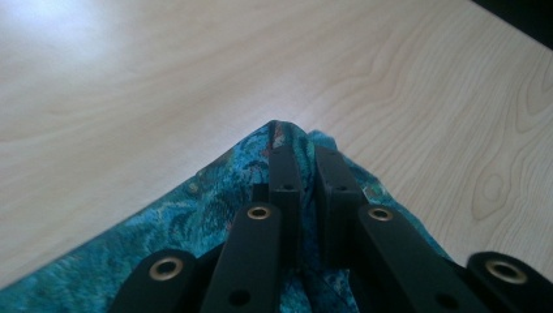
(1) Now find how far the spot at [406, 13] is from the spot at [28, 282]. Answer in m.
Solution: roughly 0.331 m
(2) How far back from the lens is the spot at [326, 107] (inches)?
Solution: roughly 8.0 in
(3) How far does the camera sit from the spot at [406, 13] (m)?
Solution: roughly 0.272 m
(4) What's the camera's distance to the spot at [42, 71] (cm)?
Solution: roughly 18.0 cm
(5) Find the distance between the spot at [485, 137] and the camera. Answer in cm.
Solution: roughly 21.5 cm
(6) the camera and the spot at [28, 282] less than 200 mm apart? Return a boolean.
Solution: true
